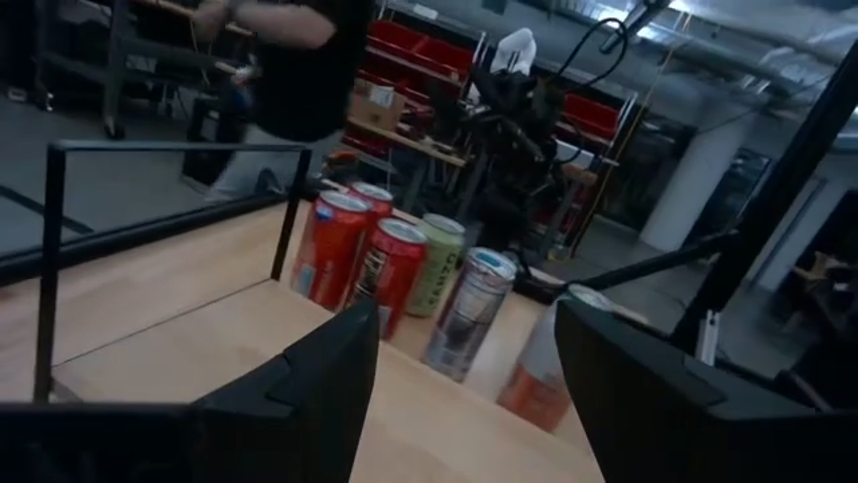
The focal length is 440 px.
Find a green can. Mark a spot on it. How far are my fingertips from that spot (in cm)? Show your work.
Where the fingertips would meet: pixel (472, 321), depth ≈ 11.0 cm
Green can: pixel (443, 230), depth ≈ 52.3 cm
Forward = object depth - fingertip depth = 52.3 - 11.0 = 41.3 cm
Right of the fingertips ≈ 0.3 cm
Down from the fingertips ≈ -3.8 cm
Straight-line distance = √(forward² + right² + down²) = √(41.3² + 0.3² + (-3.8)²) = 41.5 cm
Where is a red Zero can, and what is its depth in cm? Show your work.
Location: (394, 256)
Edges: (360, 267), (412, 287)
Apparent size = √((412 - 360)² + (287 - 267)²) = 56 px
Real size ≈ 5.7 cm
Depth = focal length · real size / apparent size = 440 · 5.7 / 56 = 44.8 cm
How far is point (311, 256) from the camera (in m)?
0.469
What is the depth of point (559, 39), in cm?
428.8
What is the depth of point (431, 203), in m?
3.565
